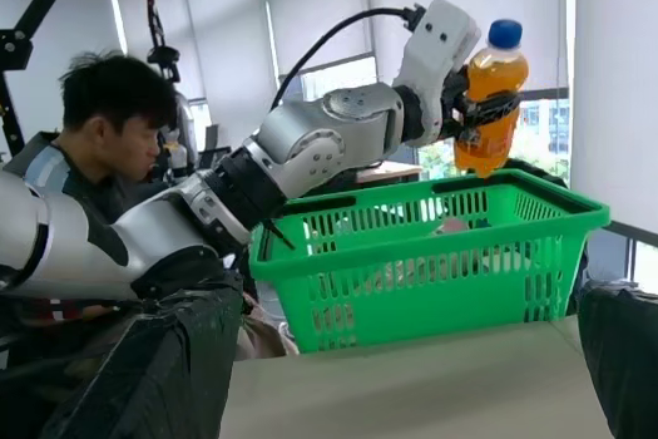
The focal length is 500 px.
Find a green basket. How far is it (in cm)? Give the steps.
Position in the image: (426, 269)
Edges: (260, 280), (590, 235)
Apparent size = √((590 - 260)² + (280 - 235)²) = 333 px
Physical size ≈ 35.1 cm
Distance = focal length × physical size / apparent size = 500 × 35.1 / 333 = 52.7 cm
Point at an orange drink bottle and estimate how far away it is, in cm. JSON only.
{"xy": [494, 143], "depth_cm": 51.3}
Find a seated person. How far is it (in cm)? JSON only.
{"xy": [110, 127], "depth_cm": 92.0}
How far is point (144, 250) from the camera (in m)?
0.359
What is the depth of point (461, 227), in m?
0.722
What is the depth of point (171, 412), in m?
0.065
